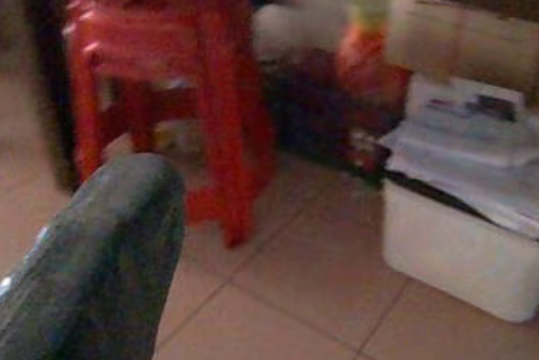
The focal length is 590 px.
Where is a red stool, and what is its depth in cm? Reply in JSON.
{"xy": [162, 62], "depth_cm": 93.0}
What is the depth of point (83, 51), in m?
0.948
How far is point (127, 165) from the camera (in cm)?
9.1
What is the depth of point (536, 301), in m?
0.999
